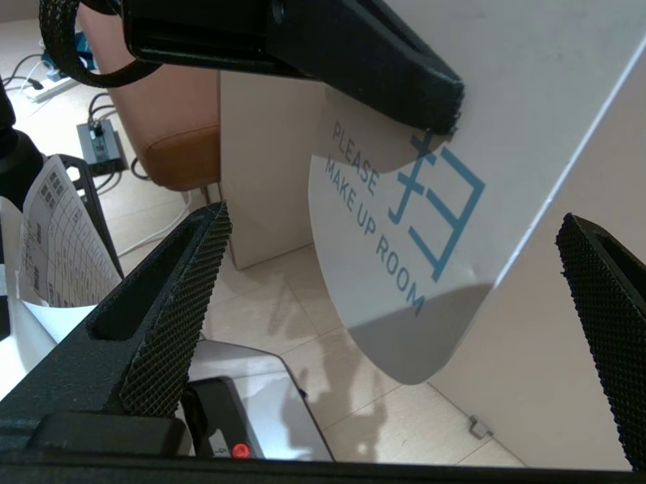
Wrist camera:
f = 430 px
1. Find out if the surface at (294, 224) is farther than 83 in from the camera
no
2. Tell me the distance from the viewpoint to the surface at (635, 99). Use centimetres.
36.2 cm
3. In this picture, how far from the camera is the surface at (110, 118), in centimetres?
147.4 cm
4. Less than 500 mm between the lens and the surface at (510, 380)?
no
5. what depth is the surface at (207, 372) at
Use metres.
0.736 m
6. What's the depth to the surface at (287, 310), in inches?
42.6 in
